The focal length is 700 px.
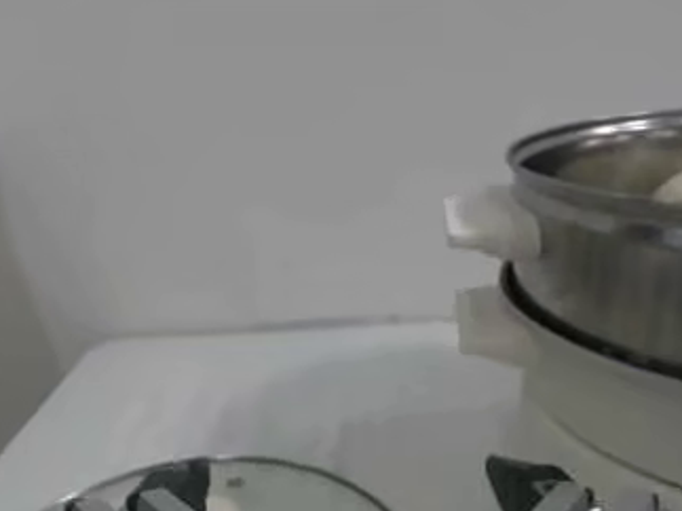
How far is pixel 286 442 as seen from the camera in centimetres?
52.3

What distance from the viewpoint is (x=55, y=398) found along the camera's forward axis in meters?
0.62

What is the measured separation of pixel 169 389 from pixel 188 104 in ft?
0.90

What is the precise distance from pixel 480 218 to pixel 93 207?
0.49 metres

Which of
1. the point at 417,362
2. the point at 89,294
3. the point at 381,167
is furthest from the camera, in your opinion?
the point at 89,294

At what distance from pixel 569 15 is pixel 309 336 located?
1.258 ft

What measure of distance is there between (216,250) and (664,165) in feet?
1.42

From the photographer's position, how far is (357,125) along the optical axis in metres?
0.68

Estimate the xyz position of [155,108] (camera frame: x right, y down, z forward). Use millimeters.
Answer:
(-183, -143, 686)

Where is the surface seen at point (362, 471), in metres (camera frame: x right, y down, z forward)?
(0.014, 0.153, 0.481)

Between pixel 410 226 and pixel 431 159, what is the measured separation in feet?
0.23

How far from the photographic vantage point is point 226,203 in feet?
2.32

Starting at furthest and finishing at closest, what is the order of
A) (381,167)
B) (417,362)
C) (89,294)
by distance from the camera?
(89,294)
(381,167)
(417,362)

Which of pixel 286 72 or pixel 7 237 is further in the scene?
pixel 7 237

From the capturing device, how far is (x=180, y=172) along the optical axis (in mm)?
702

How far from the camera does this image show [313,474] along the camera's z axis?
1.534ft

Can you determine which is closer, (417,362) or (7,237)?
(417,362)

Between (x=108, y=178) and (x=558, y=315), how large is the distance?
518 millimetres

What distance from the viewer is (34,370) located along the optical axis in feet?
2.54

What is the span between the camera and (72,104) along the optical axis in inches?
27.14

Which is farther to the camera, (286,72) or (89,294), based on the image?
(89,294)

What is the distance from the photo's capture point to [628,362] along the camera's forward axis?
29.6cm

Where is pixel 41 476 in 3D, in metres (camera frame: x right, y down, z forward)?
(-0.225, 0.165, 0.500)
